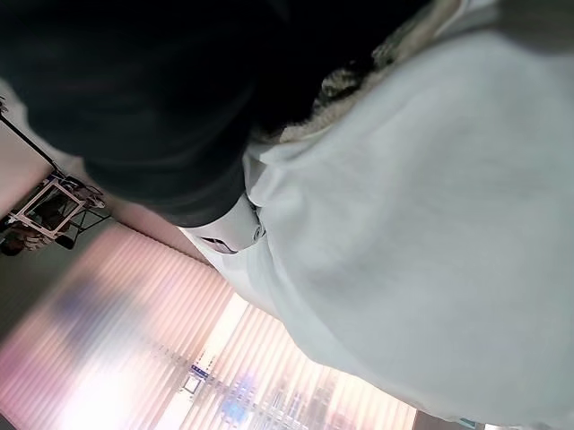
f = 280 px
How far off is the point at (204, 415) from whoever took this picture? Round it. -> 154 cm
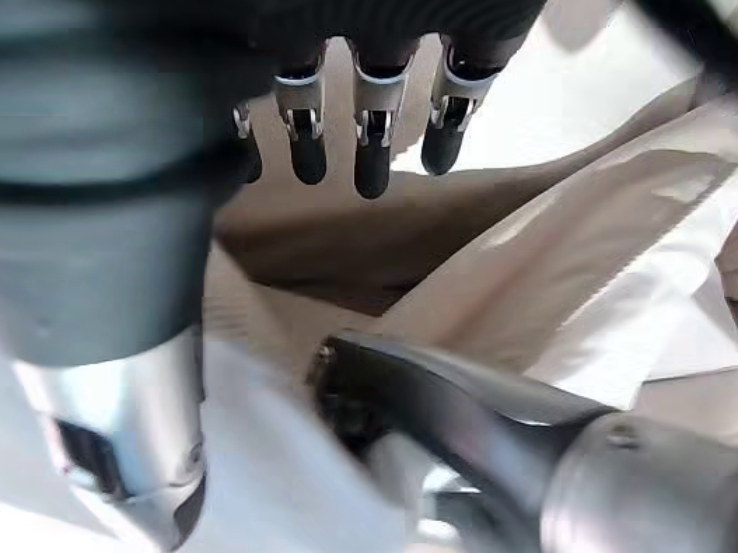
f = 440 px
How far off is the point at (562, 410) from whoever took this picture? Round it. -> 16 cm
